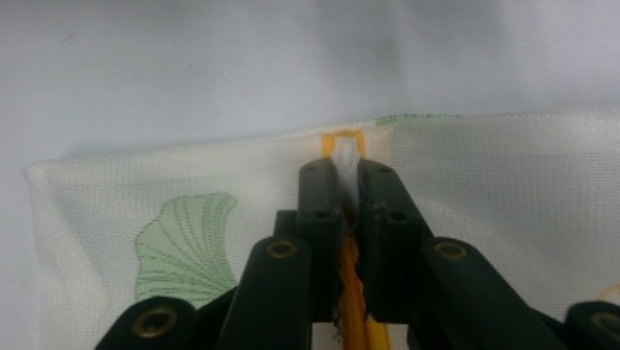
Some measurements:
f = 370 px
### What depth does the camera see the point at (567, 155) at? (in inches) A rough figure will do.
5 in

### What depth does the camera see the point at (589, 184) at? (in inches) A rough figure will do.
5 in

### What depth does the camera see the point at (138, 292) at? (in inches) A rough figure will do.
5 in

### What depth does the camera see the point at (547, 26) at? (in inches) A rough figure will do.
5 in

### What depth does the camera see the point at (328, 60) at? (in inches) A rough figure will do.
5 in

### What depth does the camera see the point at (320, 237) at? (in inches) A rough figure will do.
3 in

